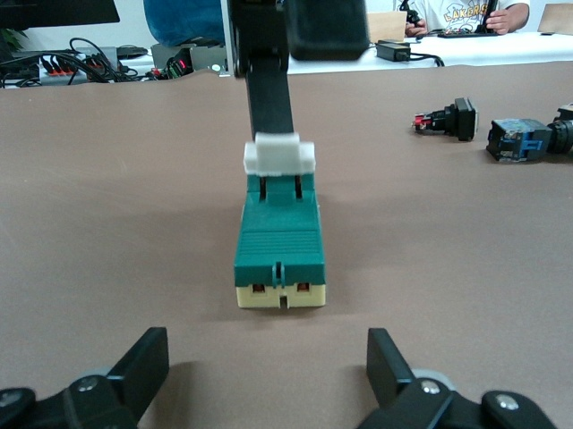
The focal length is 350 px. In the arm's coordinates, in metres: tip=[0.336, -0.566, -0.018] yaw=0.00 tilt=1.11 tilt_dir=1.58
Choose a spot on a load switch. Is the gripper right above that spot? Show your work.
Load switch: at (277, 241)
Spot straight below the gripper: (267, 349)
Offset right in the image ≈ 0.006 m
Offset up in the image ≈ 0.036 m
Image right, in the arm's axes = (cos(yaw), sin(yaw)) = (cos(0.00), sin(0.00)) = (1.000, 0.000)
Image up, in the arm's axes = (-sin(yaw), cos(yaw)) = (0.000, 1.000)
Move = offset right · image right + offset up · image up = 0.006 · (1.000, 0.000) + 0.036 · (0.000, 1.000) = (0.006, 0.036) m
Target = tip + move = (0.336, -0.566) + (0.006, 0.036) = (0.342, -0.530) m
Distance to move = √(0.006² + 0.036²) = 0.036 m
Lined up (within 0.02 m)? 0.036 ≥ 0.02, so no
